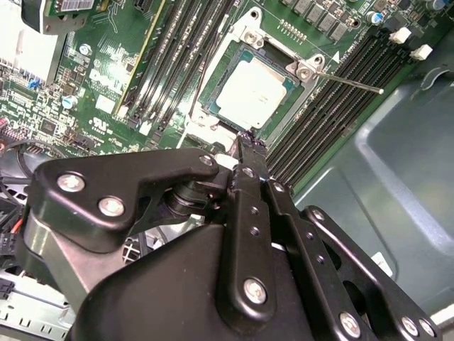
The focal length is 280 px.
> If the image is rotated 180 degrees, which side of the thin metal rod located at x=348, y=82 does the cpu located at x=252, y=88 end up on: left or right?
Right
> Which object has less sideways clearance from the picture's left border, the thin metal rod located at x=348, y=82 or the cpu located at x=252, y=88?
The cpu
